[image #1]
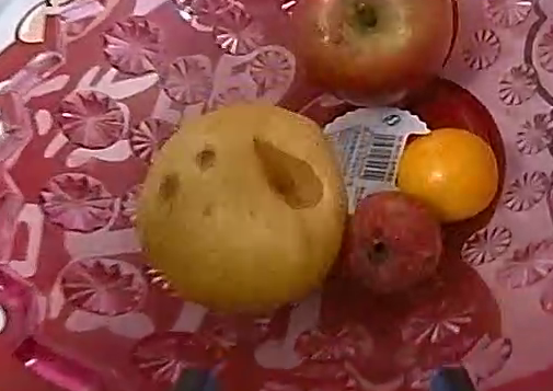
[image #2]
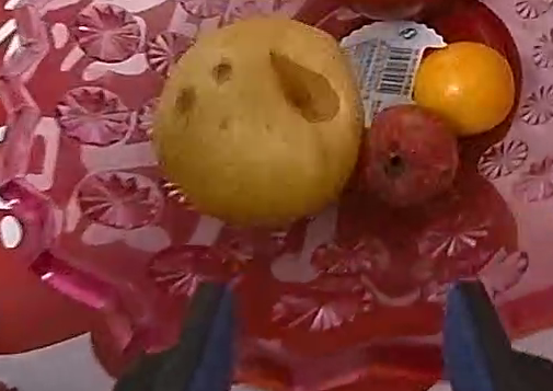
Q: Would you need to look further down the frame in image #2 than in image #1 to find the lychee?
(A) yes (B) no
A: B
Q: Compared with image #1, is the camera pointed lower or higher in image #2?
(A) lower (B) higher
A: A
